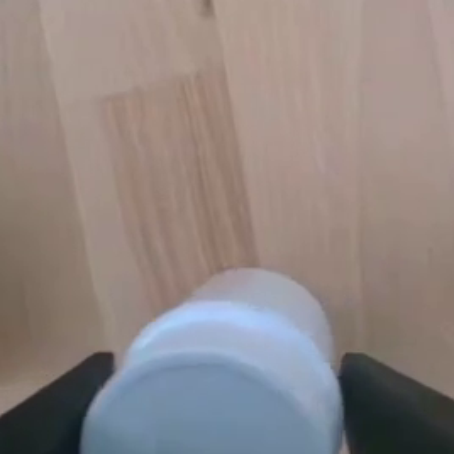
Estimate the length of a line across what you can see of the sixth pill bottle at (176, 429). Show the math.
Real size: about 3.7 cm
Endpoints: (82, 429), (341, 429)
Size in the image = 341 - 82 = 259 px
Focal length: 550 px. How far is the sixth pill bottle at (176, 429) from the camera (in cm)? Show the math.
Depth = focal length * real size / size in the image = 550 * 3.7 / 259 = 7.9 cm
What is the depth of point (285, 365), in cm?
7.9
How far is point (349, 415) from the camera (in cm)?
10.1
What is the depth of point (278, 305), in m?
0.103
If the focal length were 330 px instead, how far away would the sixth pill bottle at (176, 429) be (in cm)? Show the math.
Depth = focal length * real size / size in the image = 330 * 3.7 / 259 = 4.7 cm
